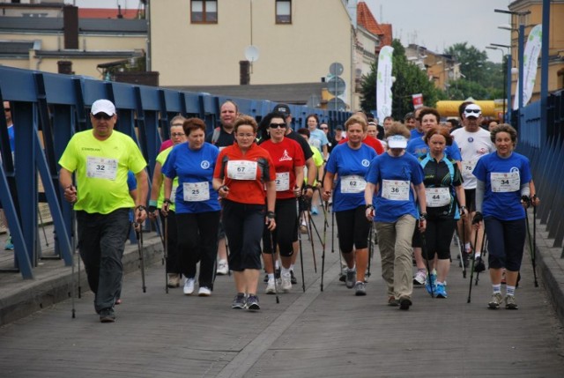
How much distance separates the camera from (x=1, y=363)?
29.9 feet

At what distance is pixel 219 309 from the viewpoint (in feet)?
40.6

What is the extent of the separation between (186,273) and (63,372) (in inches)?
199

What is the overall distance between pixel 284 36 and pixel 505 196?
67.9 m

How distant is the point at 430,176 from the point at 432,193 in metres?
0.22

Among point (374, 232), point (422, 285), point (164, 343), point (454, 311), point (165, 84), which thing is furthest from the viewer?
point (165, 84)

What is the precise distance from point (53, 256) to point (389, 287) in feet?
15.2

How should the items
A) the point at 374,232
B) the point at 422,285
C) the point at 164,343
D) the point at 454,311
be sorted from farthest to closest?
the point at 374,232 > the point at 422,285 > the point at 454,311 > the point at 164,343

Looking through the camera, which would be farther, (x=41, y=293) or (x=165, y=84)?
(x=165, y=84)

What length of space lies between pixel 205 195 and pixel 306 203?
4.95 ft

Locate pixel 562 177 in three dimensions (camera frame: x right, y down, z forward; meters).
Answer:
(3.84, -0.16, 17.67)

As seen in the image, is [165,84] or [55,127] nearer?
[55,127]

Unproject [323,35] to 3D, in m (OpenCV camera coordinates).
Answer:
(2.58, -9.45, 79.62)

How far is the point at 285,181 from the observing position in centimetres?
1363

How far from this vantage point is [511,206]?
12609 mm

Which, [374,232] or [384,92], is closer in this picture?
[374,232]

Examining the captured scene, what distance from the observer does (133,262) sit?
1634 cm

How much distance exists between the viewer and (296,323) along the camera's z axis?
37.4 feet

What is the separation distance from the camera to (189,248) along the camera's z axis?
1353cm

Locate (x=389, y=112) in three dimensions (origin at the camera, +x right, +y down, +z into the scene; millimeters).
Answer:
(4482, -3209, 54094)

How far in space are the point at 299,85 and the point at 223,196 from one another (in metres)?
55.7

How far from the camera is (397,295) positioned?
40.8ft

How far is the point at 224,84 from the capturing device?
79625mm
